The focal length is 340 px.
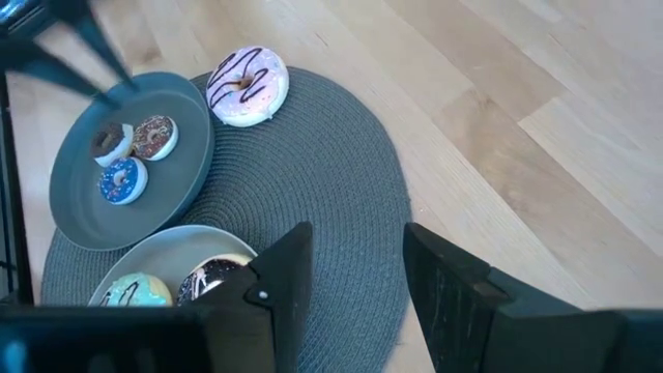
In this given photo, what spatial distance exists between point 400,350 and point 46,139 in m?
0.484

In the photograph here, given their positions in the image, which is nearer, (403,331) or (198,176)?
(403,331)

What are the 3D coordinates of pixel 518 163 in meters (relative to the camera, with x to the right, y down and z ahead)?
(0.140, -0.018, 0.251)

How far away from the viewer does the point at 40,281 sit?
0.345m

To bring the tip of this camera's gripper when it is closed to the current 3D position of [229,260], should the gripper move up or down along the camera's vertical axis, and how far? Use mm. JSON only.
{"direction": "down", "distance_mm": 37}

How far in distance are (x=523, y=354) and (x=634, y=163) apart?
0.255m

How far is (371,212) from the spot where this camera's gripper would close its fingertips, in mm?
161

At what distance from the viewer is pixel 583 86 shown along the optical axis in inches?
10.08

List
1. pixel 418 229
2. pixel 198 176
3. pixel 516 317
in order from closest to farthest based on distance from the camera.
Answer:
pixel 516 317 < pixel 418 229 < pixel 198 176

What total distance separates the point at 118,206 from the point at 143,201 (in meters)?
0.032

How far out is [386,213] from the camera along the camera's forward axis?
0.265 m

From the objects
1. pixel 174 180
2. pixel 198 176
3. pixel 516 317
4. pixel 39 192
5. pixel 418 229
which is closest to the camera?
pixel 516 317

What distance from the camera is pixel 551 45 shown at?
27.4 centimetres

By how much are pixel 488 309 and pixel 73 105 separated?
533 millimetres

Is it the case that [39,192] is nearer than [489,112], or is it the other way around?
[489,112]

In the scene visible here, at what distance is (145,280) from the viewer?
0.263 m

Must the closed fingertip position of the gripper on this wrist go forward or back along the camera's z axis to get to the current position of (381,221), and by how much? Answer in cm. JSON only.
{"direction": "forward", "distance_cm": 15.5}

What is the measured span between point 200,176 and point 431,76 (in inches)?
8.89

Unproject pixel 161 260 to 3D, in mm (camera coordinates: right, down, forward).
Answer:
(-154, 66, 301)

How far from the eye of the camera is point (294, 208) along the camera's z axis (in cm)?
28.8

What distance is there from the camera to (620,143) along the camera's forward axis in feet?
0.773

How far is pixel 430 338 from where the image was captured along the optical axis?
87mm

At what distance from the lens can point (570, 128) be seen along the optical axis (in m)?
0.248

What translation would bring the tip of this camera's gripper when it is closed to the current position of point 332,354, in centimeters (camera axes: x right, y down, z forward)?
(-1.0, 10.3, 13.3)

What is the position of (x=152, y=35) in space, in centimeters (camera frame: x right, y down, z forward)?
(-23.1, -19.5, 42.9)

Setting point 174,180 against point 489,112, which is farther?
point 174,180

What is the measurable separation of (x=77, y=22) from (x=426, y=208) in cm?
27.5
